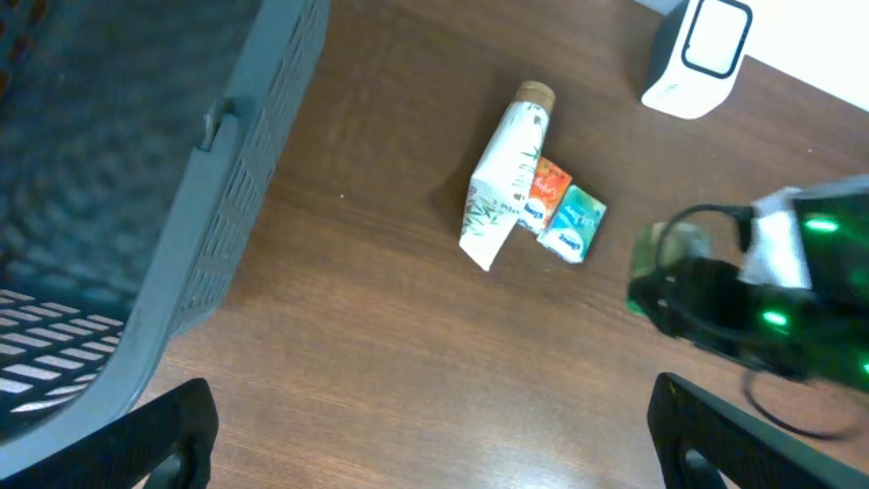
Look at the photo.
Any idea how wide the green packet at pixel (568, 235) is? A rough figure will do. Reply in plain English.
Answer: The span of the green packet at pixel (568, 235) from edge to edge is 5 centimeters.
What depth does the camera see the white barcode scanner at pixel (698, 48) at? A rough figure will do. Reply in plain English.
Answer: The range from the camera to the white barcode scanner at pixel (698, 48) is 51 centimeters.
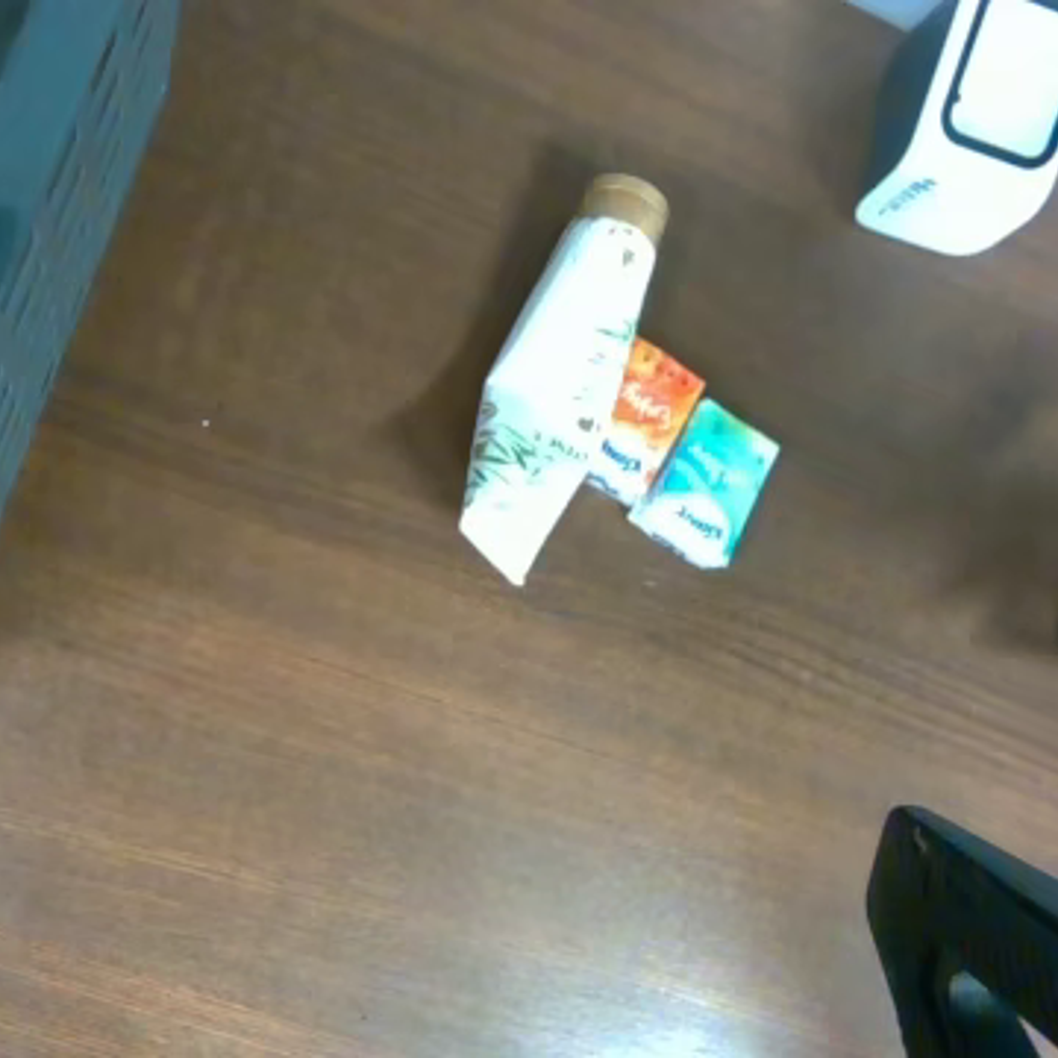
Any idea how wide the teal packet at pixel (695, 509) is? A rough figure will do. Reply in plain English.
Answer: The span of the teal packet at pixel (695, 509) from edge to edge is 5 centimeters.
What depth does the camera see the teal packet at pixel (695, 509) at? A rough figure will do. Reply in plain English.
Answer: The range from the camera to the teal packet at pixel (695, 509) is 49 centimeters.
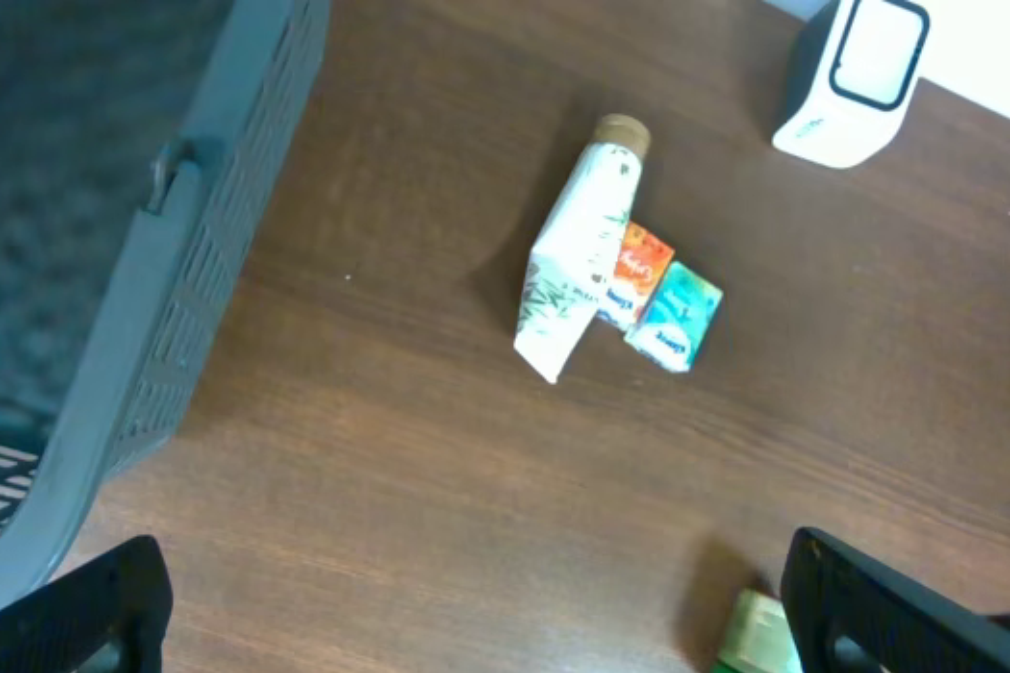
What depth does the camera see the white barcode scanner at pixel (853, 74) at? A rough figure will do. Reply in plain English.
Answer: The range from the camera to the white barcode scanner at pixel (853, 74) is 51 centimeters.
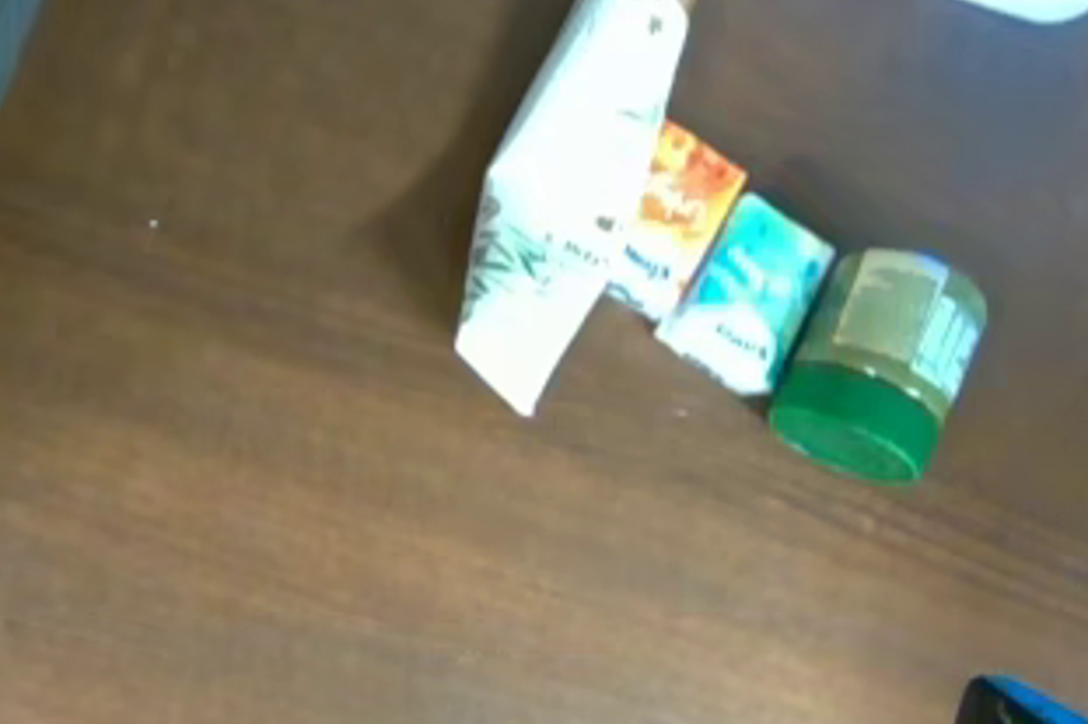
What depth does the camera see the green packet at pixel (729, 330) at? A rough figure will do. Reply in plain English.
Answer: The range from the camera to the green packet at pixel (729, 330) is 49 centimeters.
